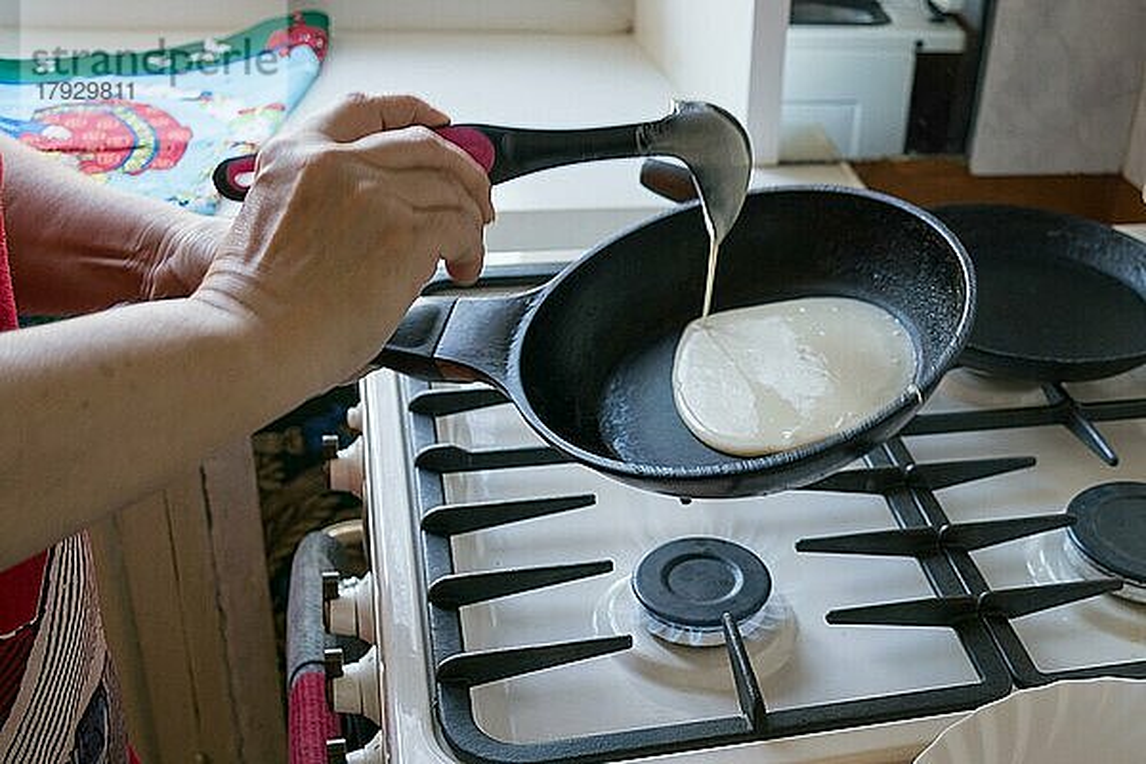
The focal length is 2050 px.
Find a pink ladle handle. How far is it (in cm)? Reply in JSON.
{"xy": [455, 134], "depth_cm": 103.4}
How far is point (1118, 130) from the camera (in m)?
1.478
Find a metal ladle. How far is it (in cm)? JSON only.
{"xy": [558, 148], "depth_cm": 104.9}
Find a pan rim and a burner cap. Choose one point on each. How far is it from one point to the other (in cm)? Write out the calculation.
Pan rim: at (770, 459), depth ≈ 96.4 cm
Burner cap: at (701, 583), depth ≈ 102.8 cm
Gap across the image ≈ 7.1 cm
Depth gap = 102.8 − 96.4 = 6.4 cm
Straight-line distance = √(gap across the image² + depth gap²) = √(7.1² + 6.4²) = 9.6 cm
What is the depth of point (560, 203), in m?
1.428
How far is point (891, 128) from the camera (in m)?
1.486
